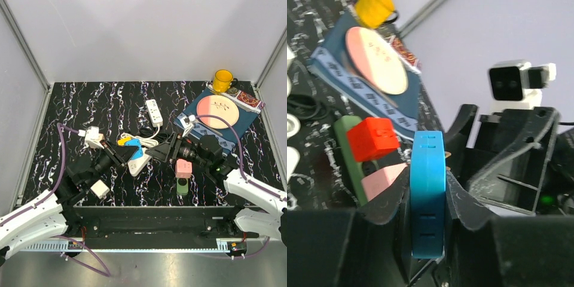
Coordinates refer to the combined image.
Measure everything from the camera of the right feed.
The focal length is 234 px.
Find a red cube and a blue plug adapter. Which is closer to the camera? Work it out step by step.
Red cube: pixel (373, 137), depth ≈ 38.3 cm
Blue plug adapter: pixel (427, 164), depth ≈ 11.1 cm
Depths: 11.1 < 38.3
Closer to the camera: blue plug adapter
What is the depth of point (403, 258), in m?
0.083
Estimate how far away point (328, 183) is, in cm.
38.4
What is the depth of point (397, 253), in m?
0.070
